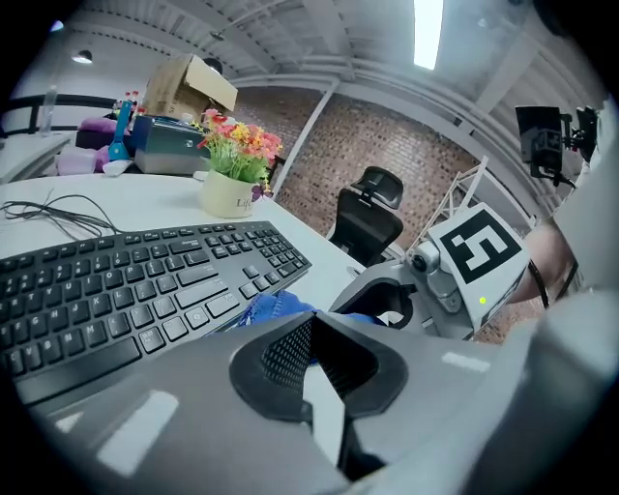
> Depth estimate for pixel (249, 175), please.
25.4 cm
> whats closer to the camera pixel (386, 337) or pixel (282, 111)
pixel (386, 337)
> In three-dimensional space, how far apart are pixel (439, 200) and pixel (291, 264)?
212.5 cm
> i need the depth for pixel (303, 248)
32.4 cm
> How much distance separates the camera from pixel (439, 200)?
144.3 cm
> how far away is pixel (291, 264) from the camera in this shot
21.8 cm
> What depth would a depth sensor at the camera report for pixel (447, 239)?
10.0 cm
